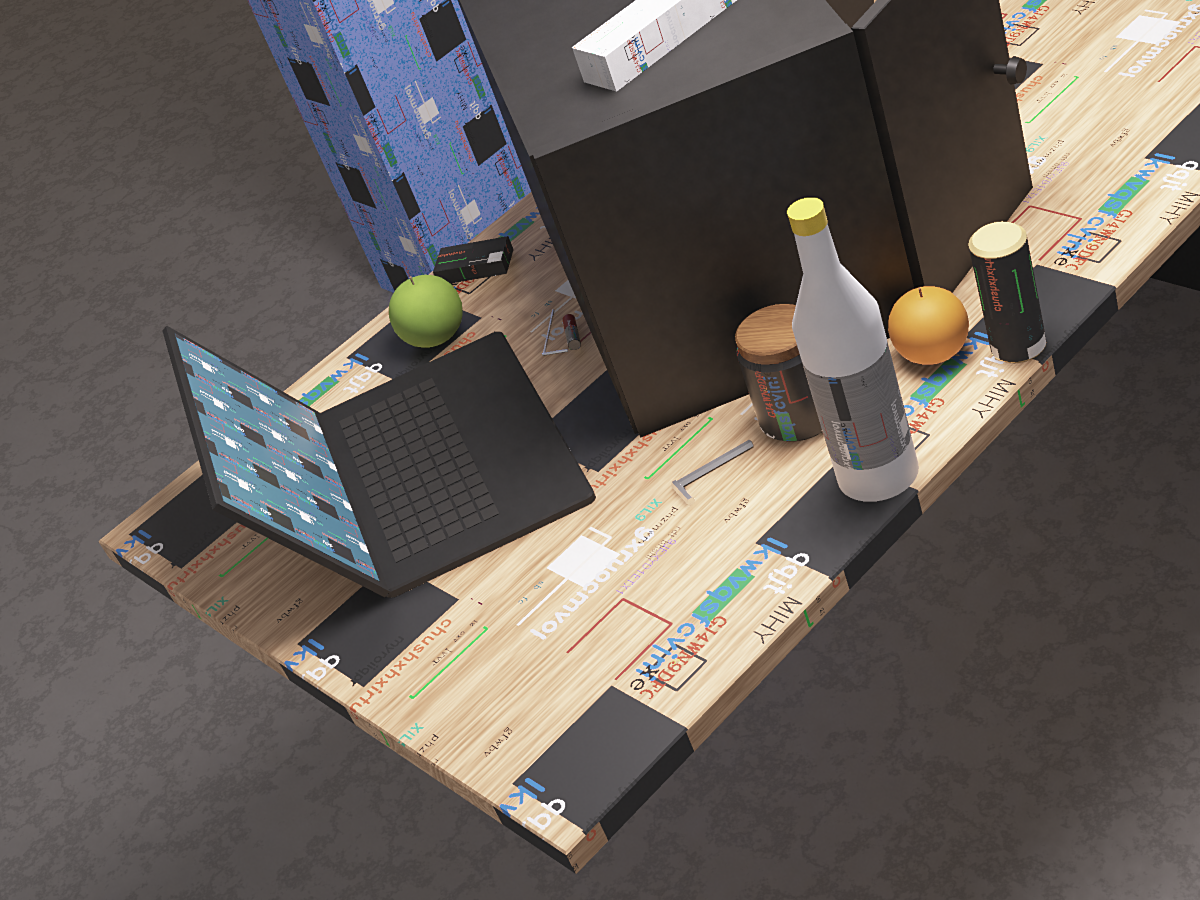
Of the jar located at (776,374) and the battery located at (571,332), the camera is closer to the jar.
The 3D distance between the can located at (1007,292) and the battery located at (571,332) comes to 0.50 m.
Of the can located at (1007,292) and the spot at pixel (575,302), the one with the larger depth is the spot at pixel (575,302).
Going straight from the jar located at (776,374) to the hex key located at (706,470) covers 0.12 m.
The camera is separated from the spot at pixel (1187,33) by 2.10 m.
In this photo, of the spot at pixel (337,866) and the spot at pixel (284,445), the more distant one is the spot at pixel (337,866).
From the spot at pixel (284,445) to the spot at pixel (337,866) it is 0.78 m.
